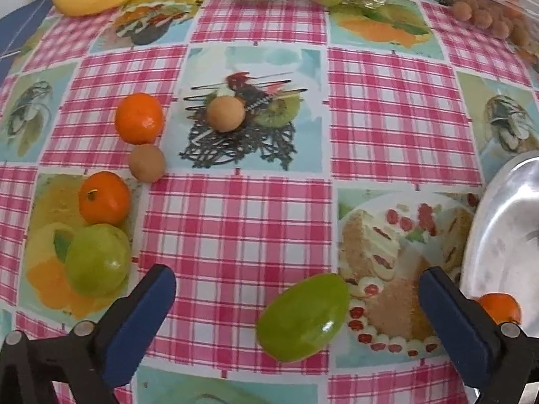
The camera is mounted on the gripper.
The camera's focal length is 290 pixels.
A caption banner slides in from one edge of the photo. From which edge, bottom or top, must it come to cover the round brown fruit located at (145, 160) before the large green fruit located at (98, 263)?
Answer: top
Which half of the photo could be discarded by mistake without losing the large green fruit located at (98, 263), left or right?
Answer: right
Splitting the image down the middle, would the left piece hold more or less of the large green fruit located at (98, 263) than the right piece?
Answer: more
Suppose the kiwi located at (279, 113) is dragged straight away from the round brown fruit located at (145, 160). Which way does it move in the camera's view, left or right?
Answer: right
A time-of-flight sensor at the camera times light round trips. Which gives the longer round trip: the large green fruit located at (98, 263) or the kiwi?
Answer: the kiwi
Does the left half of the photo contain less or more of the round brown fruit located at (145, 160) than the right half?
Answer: more
